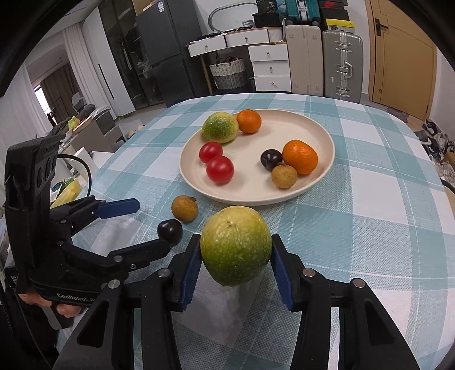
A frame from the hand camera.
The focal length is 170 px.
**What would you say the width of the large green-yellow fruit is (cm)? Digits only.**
4.7

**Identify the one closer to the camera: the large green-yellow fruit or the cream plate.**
large green-yellow fruit

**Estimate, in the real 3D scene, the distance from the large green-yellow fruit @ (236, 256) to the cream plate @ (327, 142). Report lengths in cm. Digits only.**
20.2

